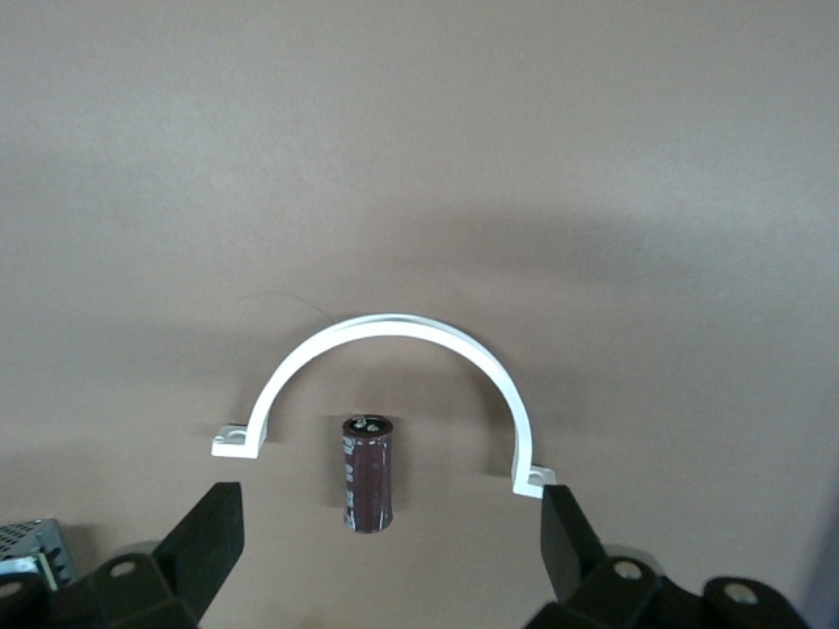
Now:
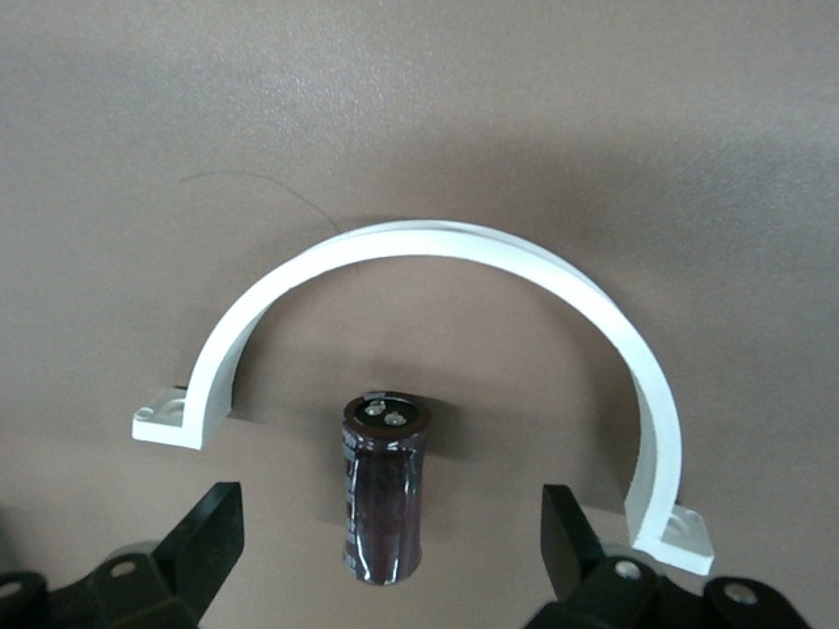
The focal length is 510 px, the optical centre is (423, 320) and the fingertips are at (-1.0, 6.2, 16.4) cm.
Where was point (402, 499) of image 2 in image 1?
[380, 475]
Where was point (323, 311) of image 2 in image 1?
[325, 370]
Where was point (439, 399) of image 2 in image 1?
[397, 416]
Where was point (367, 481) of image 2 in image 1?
[359, 465]
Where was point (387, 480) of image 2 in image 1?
[371, 464]
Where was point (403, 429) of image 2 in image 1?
[378, 432]
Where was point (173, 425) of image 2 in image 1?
[239, 444]
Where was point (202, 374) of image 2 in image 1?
[259, 412]
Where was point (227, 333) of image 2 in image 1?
[273, 387]
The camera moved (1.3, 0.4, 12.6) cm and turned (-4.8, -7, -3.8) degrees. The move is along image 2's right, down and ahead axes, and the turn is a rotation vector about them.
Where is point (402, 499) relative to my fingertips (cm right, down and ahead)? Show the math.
In image 1: (380, 475)
Lens distortion: small
Without the rotation = (380, 475) rotated by (4.8, 7, 3.8) degrees = (434, 428)
Parallax in y = 428 - 499 = -71 px
Pixels from centre = 428 - 320 = 108 px
Depth = (focal length × move down - pixels from centre × move ahead) / parallax = (510 × 0.4 - 108 × 12.6) / (-71) = (204 - 1360.8) / (-71) = -1156.8 / (-71) = 16.3 cm
Right of the camera = (x - centre x) × depth / focal length = (402 - 423) × 16.3 / 510 = -0.7 cm
Down from the camera = (y - centre y) × depth / focal length = (499 - 320) × 16.3 / 510 = 5.7 cm
Offset = (right, down, depth) - fingertips = (-0.7, 5.7, 16.3) - (-1.0, 6.2, 16.4) = (0.3, -0.5, -0.1) cm
Would closing now pinch that exact spot? yes
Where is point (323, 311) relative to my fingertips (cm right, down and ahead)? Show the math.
In image 1: (325, 370)
Lens distortion: small
Without the rotation = (325, 370) rotated by (4.8, 7, 3.8) degrees = (387, 322)
Parallax in x = 387 - 323 = 64 px
Pixels from centre = 387 - 423 = -36 px
Depth = (focal length × move right - pixels from centre × move ahead) / parallax = (510 × 1.3 - (-36) × 12.6) / 64 = (663 - (-453.6)) / 64 = 1116.6 / 64 = 17.4 cm
Right of the camera = (x - centre x) × depth / focal length = (323 - 423) × 17.4 / 510 = -3.4 cm
Down from the camera = (y - centre y) × depth / focal length = (311 - 320) × 17.4 / 510 = -0.3 cm
Offset = (right, down, depth) - fingertips = (-3.4, -0.3, 17.4) - (-1.0, 6.2, 16.4) = (-2.4, -6.5, 1.0) cm
Would closing now pinch that exact spot? no
